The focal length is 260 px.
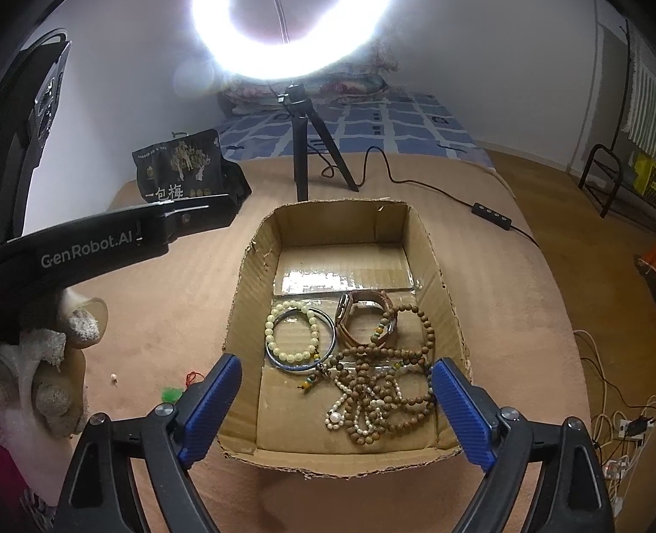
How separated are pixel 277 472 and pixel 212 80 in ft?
4.364

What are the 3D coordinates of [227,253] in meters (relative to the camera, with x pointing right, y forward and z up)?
(-0.142, 0.351, 0.020)

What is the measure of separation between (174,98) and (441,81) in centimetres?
136.3

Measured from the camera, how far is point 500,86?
103.9 centimetres

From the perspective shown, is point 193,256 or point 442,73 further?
point 442,73

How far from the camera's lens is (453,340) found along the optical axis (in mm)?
179

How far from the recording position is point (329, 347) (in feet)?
0.780

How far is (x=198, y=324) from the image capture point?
10.77 inches

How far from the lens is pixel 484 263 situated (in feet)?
0.982

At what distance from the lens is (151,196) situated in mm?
427

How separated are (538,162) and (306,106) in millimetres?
1875

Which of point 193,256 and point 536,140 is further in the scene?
point 536,140

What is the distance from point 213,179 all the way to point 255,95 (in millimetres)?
843

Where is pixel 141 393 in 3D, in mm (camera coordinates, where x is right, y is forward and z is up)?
(-213, 214, -139)

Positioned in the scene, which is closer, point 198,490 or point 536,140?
point 198,490

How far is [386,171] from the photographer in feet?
1.566

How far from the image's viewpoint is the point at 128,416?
19.4cm

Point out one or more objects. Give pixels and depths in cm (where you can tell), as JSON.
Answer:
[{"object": "pale bead bracelet", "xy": [291, 330]}, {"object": "switch", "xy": [490, 212], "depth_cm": 35.3}, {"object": "pearl strand", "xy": [335, 417]}, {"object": "open cardboard box", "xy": [242, 294], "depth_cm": 22.7}, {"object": "brown leather watch strap", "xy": [366, 320], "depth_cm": 25.5}, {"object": "blue bangle", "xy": [327, 345]}]
